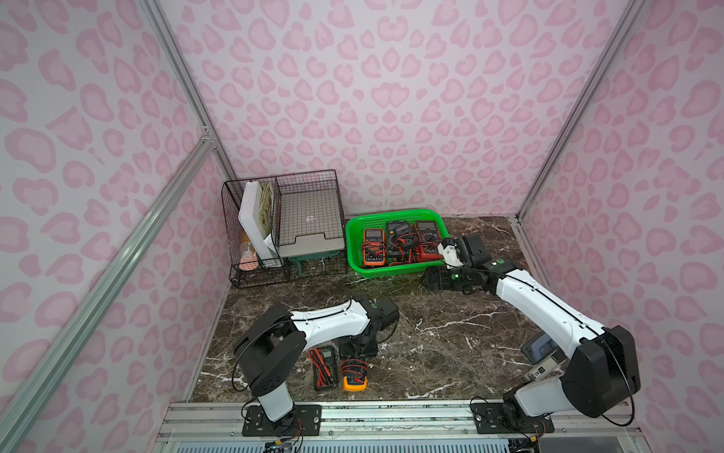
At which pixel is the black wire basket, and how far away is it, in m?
(266, 219), 0.976 m
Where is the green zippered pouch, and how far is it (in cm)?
(311, 222), 93.4 cm
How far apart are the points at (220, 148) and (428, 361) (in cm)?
98.9
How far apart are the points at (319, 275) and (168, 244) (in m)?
0.47
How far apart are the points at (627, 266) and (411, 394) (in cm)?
69.0
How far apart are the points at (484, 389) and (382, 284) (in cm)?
44.4
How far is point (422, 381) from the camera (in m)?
0.81
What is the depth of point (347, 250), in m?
1.00
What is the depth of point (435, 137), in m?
0.99
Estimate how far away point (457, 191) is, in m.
1.18
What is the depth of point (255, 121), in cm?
94.6
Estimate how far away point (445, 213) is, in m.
1.26
